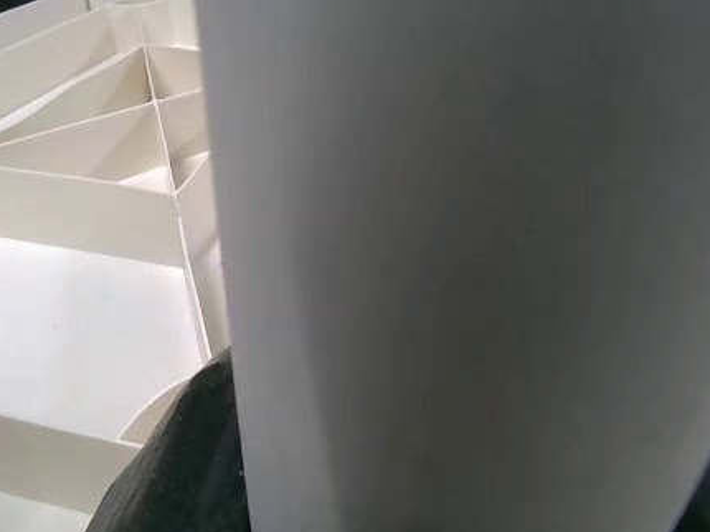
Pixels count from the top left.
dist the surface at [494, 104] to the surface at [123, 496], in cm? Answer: Roughly 4.7cm in a straight line.
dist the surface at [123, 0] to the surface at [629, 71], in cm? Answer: Roughly 47.6cm in a straight line.
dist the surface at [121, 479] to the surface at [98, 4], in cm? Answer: Roughly 46.1cm in a straight line.
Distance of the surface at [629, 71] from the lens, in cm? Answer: It's 4.5cm away.
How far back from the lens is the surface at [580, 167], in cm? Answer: Roughly 4.7cm from the viewpoint.
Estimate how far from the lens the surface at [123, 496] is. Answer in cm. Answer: About 6.1cm from the camera.
